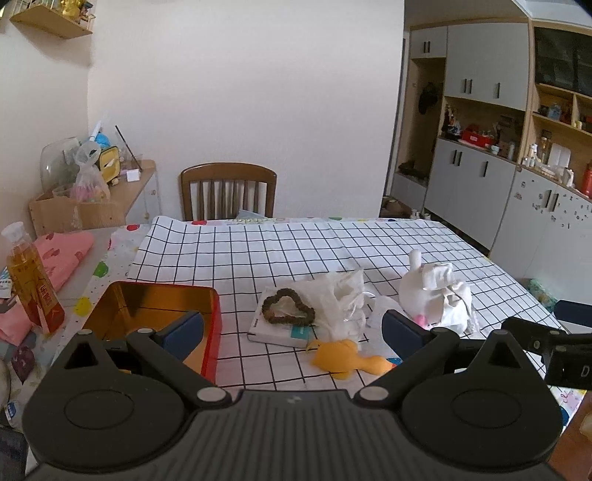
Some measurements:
distance from camera to the brown scrunchie at (284, 293): 42.3 cm.
the brown scrunchie at (284, 293) grip opening: 5.3 cm.
approx. length of the brown scrunchie at (284, 293): 8.0 cm.
